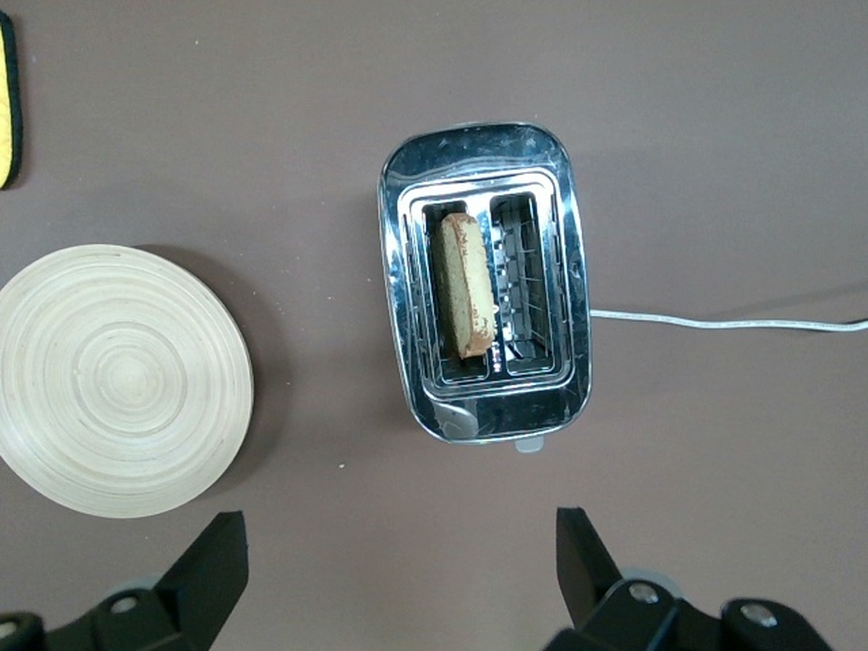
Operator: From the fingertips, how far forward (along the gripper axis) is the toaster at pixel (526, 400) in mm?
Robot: About 254 mm
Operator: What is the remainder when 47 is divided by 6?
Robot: Five.
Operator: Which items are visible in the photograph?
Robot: A toaster with a cord, a bread slice, a round pale disc, a yellow and dark item at the edge, and black gripper parts.
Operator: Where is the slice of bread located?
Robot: In the left slot of the toaster.
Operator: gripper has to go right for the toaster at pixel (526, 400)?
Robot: Yes
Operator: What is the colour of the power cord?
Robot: White.
